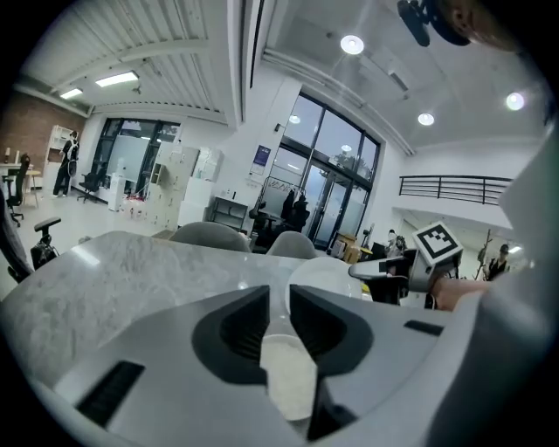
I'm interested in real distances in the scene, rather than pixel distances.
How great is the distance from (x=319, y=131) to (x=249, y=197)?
2.877 metres

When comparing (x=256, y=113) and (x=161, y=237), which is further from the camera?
(x=256, y=113)

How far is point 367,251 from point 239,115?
4777mm

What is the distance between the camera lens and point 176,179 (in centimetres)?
214.6

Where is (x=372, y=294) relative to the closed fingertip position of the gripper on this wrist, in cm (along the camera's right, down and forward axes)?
(16.7, 8.5, 9.1)

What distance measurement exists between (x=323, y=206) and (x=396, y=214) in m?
3.519

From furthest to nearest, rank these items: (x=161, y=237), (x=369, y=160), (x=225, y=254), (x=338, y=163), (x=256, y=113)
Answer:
(x=369, y=160)
(x=338, y=163)
(x=256, y=113)
(x=161, y=237)
(x=225, y=254)

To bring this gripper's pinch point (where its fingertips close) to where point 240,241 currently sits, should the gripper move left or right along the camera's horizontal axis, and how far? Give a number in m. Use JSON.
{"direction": "left", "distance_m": 0.158}

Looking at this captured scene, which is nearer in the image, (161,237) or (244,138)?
(161,237)

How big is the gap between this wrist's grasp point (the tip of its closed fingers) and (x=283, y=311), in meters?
0.177

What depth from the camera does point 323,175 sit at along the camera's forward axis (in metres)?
3.699

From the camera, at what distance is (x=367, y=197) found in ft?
13.929

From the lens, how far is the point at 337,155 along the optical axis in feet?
12.155

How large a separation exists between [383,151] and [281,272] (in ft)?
19.383

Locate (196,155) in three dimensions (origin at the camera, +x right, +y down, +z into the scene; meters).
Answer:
(-1.659, -1.313, 2.179)

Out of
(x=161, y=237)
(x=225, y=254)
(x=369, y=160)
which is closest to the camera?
(x=225, y=254)

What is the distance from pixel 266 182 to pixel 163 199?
2302mm

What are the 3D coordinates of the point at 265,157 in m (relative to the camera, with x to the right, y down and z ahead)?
(-0.355, -1.522, 2.899)

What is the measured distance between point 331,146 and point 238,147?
277.8cm

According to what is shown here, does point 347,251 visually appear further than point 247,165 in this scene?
Yes

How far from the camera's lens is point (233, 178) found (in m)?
2.790

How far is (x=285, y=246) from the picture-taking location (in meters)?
0.885

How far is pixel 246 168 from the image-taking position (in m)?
2.828

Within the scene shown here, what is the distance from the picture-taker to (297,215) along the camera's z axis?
2.320 meters

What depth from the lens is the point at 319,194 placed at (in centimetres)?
376.4

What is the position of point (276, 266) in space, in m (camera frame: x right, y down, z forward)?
(-0.013, 0.152, 0.435)

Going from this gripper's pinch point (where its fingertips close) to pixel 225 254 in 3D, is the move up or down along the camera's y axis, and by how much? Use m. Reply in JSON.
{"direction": "down", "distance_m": 0.051}
